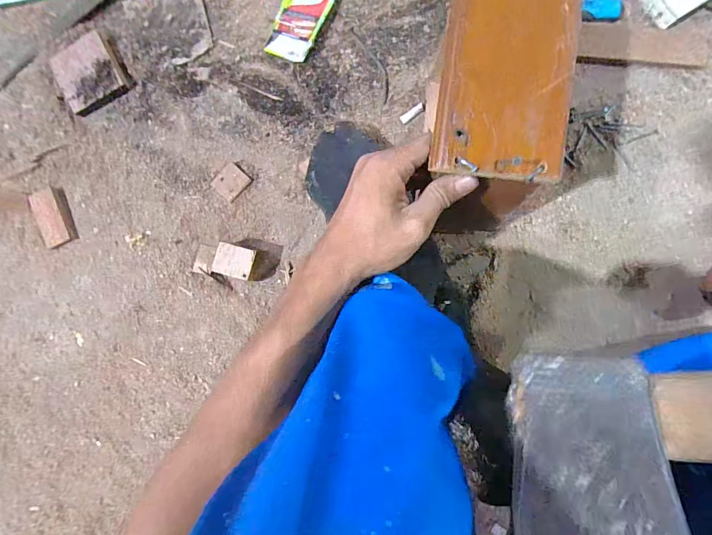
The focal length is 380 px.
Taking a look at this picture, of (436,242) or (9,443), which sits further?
(9,443)

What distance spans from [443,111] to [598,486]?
0.237 meters

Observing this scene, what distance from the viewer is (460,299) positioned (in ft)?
1.401

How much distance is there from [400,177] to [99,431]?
1.752 ft

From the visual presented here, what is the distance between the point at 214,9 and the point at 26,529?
774 millimetres

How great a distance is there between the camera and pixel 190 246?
47.9 centimetres

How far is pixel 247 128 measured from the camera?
0.476 m

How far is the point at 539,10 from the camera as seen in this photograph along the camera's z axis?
0.852 ft

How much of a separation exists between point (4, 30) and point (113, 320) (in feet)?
1.420

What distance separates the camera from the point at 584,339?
42.1cm

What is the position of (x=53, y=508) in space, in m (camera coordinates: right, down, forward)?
(-0.427, 0.340, 0.533)

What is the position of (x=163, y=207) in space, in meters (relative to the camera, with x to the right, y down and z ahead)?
(-0.252, -0.078, 0.496)

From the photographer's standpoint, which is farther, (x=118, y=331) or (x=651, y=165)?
(x=118, y=331)

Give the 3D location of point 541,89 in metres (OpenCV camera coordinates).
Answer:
(0.127, -0.122, 0.259)

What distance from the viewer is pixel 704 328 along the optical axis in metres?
0.405

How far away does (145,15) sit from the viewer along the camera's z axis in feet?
1.623

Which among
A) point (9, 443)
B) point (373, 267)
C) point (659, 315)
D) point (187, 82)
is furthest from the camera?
point (9, 443)

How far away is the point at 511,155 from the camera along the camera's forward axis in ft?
0.846

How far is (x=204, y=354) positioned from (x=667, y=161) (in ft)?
1.921

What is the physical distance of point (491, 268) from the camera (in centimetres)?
42.4

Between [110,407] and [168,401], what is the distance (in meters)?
0.085

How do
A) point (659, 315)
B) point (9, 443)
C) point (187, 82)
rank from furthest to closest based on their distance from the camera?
point (9, 443) → point (187, 82) → point (659, 315)
